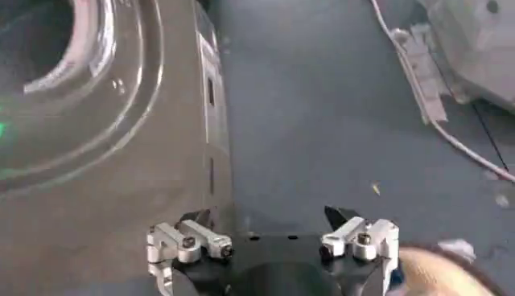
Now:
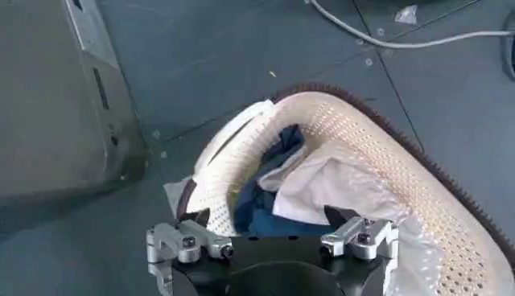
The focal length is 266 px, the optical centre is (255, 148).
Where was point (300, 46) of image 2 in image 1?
[412, 166]
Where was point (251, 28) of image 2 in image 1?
[360, 139]
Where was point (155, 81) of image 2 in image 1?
[257, 171]
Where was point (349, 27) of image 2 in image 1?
[477, 156]
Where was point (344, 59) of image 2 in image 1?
[467, 190]
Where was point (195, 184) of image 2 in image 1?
out of view
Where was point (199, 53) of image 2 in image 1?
[304, 153]
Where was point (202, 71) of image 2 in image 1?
[303, 170]
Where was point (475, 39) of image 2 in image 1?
out of view
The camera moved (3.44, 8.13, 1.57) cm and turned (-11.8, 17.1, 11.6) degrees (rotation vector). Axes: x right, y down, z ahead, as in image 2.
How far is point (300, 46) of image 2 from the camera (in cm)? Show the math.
Same point in image 1: (412, 166)
Lens distortion: small
Corrected for the turn = (412, 166) rotated by (11.8, -17.1, -11.6) degrees = (316, 91)
Disparity in y = 91 - 46 = 45 px
Pixels from centre = 91 - 148 = -57 px
Depth = (focal length · move down - pixels from centre · move ahead) / disparity = (266 · 8.13 - (-57) · 1.57) / 45 = (2162.58 - (-89.49)) / 45 = 2252.07 / 45 = 50.0 cm
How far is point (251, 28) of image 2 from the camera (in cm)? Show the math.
Same point in image 1: (360, 139)
Lens distortion: small
Corrected for the turn = (360, 139) rotated by (11.8, -17.1, -11.6) degrees = (269, 73)
Disparity in y = 73 - 28 = 45 px
Pixels from centre = 73 - 148 = -75 px
Depth = (focal length · move down - pixels from centre · move ahead) / disparity = (266 · 8.13 - (-75) · 1.57) / 45 = (2162.58 - (-117.75)) / 45 = 2280.33 / 45 = 50.7 cm
